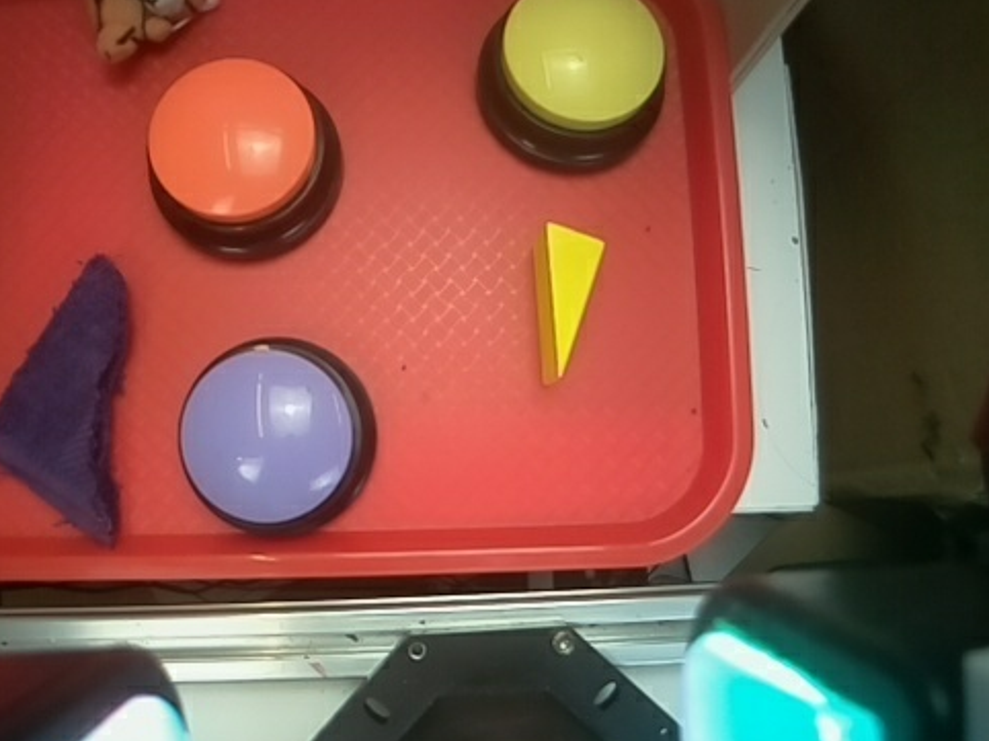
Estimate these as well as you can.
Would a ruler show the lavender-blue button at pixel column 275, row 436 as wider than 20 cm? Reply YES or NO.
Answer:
NO
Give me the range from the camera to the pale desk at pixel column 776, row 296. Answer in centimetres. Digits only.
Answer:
31.7
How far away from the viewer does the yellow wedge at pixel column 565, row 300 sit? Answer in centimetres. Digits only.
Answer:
28.0
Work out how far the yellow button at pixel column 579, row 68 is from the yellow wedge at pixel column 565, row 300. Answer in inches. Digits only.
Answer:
4.1
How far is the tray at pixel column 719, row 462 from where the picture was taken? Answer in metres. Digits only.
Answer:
0.302
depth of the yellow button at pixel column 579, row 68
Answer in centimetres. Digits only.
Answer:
28.6
